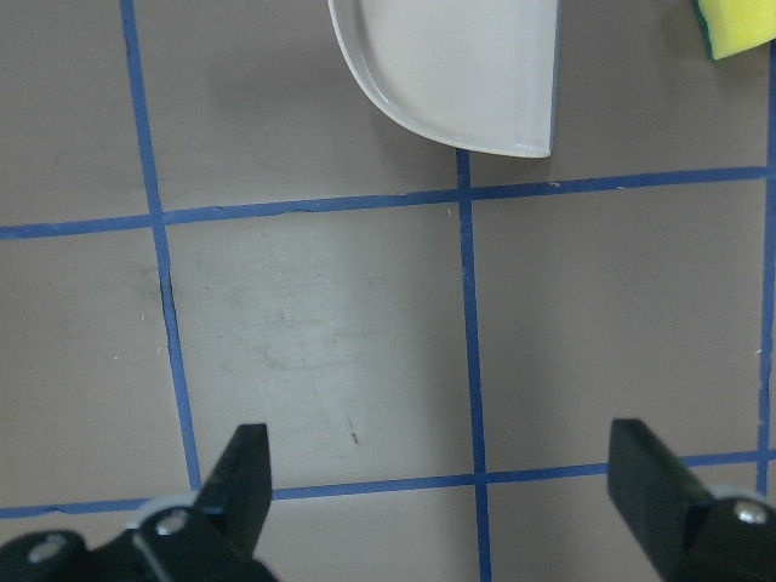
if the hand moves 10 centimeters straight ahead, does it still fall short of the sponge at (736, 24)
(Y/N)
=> Y
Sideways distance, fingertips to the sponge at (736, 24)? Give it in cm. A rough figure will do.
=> right 22
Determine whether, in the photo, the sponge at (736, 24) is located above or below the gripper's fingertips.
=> above
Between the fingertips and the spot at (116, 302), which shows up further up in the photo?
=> the spot at (116, 302)
